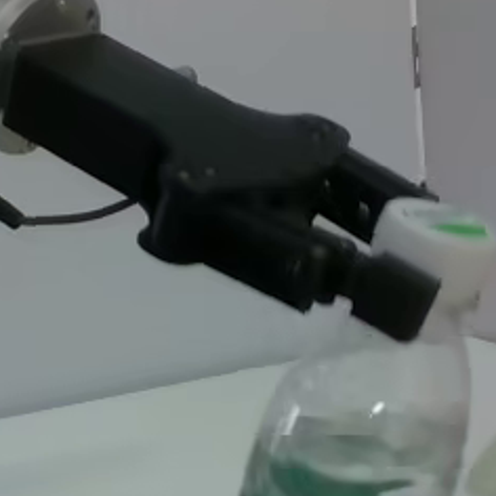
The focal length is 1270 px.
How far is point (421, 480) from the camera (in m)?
0.367
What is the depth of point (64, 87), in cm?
36.9
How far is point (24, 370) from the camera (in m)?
0.892
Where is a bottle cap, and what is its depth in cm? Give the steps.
Location: (446, 242)
Opposite edges: (379, 221), (488, 276)
Apparent size = √((488 - 379)² + (276 - 221)²) = 122 px
Actual size ≈ 3.3 cm
Distance = focal length × actual size / apparent size = 1270 × 3.3 / 122 = 34.4 cm
